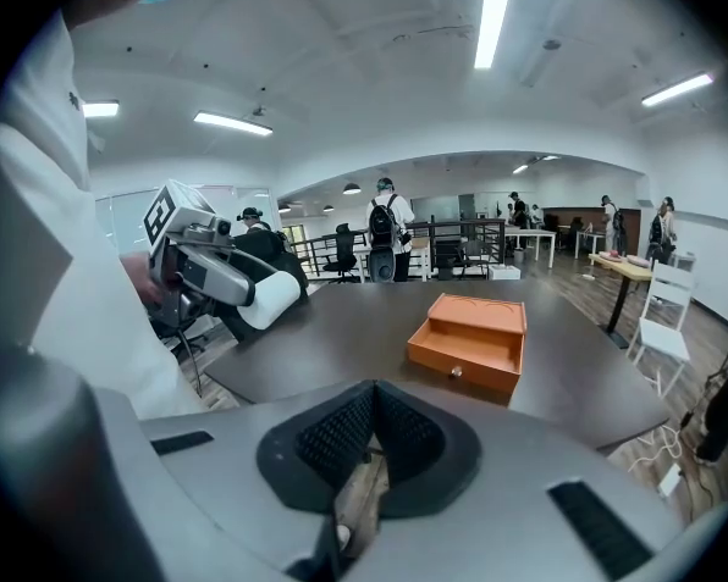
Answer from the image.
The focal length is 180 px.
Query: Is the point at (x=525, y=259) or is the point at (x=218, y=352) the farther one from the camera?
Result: When the point at (x=525, y=259) and the point at (x=218, y=352) are compared by camera distance, the farther is the point at (x=525, y=259).
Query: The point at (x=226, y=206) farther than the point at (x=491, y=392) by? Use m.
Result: The point at (x=226, y=206) is farther from the camera than the point at (x=491, y=392) by 2.81 metres.
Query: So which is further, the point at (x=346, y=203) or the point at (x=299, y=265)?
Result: Comparing how far the point at (x=346, y=203) and the point at (x=299, y=265) are from the camera, the farther is the point at (x=346, y=203).
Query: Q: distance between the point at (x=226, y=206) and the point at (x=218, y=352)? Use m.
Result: The straight-line distance between the point at (x=226, y=206) and the point at (x=218, y=352) is 2.87 metres.
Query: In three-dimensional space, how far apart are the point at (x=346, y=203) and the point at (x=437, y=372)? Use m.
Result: Taking depth into account, the point at (x=346, y=203) and the point at (x=437, y=372) are 5.24 metres apart.
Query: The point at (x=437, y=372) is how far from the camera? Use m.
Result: The z-distance from the camera to the point at (x=437, y=372) is 0.38 metres.
